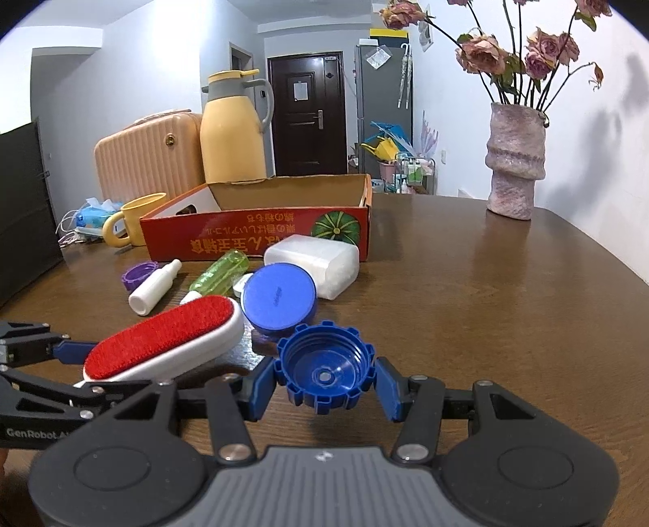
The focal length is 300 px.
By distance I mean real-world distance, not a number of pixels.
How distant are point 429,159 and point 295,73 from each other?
3267 millimetres

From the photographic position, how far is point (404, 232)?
1.490 feet

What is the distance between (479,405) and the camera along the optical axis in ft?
0.239

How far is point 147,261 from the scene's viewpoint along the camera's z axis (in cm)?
41.8

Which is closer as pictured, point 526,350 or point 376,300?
point 526,350

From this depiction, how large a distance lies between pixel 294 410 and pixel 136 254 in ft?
1.404

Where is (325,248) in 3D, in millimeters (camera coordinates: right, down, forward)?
(0, -46, 307)

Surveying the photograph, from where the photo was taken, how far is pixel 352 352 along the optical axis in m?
0.150

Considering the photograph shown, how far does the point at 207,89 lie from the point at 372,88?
2.626 meters

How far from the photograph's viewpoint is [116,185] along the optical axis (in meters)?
0.578

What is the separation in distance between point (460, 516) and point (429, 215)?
21.88 inches

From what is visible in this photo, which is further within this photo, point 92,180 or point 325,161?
point 325,161

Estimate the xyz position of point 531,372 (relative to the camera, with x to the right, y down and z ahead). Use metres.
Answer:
(0.168, 0.065, 0.197)

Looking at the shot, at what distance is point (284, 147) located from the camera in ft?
14.222

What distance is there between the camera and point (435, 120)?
70.28 inches

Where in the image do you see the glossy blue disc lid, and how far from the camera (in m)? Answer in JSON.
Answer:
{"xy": [279, 302], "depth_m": 0.244}

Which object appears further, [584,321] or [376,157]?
[376,157]

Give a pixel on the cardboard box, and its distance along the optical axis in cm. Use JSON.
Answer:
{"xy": [260, 239], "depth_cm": 36.7}

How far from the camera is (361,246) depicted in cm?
35.7
